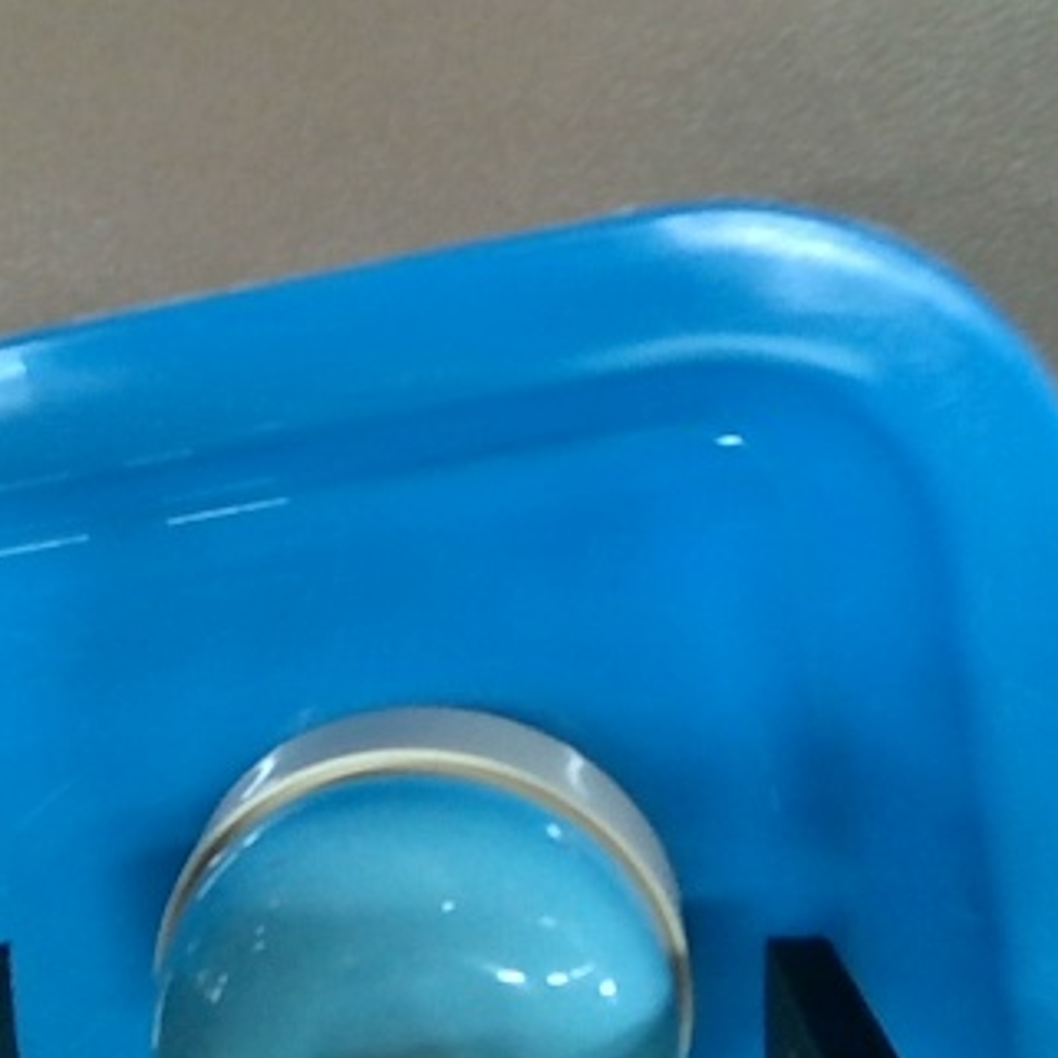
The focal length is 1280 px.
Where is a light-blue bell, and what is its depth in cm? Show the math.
Location: (416, 993)
Edge pixels: (156, 995), (690, 995)
Apparent size = 690 - 156 = 534 px
Physical size: about 5.7 cm
Depth = focal length * physical size / apparent size = 1280 * 5.7 / 534 = 13.7 cm
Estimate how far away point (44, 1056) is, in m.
0.167
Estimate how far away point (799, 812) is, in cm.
15.3
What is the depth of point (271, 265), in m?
0.148
